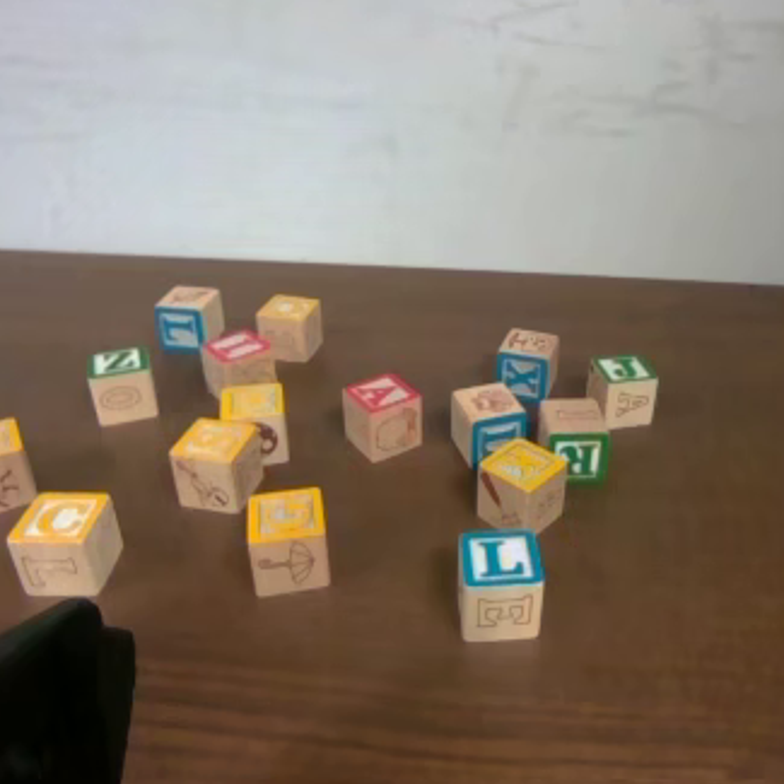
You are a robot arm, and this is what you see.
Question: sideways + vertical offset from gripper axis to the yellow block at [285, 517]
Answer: Left: 8.8 centimetres, down: 12.2 centimetres.

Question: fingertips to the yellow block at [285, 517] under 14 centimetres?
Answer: No.

